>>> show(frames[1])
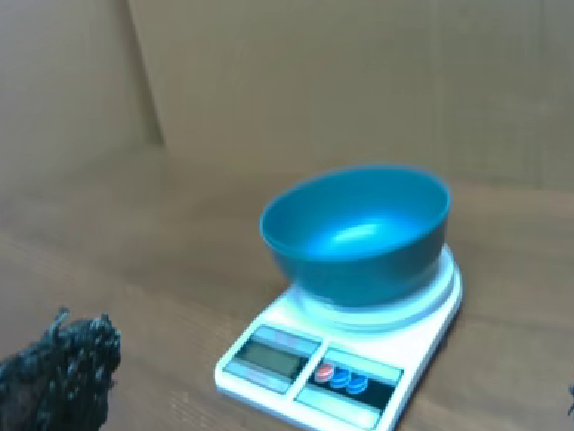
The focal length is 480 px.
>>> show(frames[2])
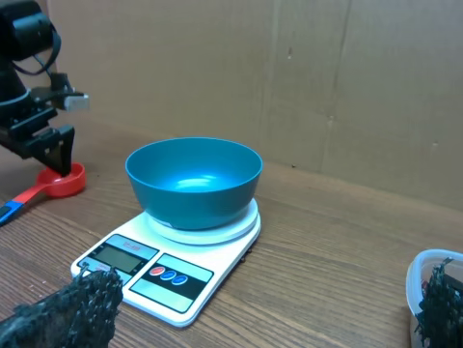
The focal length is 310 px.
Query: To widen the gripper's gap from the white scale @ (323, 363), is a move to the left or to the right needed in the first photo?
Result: Right.
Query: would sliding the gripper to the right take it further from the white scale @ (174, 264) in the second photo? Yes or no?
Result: Yes.
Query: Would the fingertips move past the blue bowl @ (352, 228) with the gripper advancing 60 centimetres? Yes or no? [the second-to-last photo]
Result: Yes.
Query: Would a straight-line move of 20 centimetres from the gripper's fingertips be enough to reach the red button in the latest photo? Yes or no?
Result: No.
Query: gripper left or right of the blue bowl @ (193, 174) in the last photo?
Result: Right.
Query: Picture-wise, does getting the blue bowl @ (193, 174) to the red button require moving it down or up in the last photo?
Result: Down.
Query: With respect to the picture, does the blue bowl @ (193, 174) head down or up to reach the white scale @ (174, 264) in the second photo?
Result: Down.
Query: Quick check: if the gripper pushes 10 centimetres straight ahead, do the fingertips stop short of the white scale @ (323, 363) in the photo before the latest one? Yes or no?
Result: Yes.
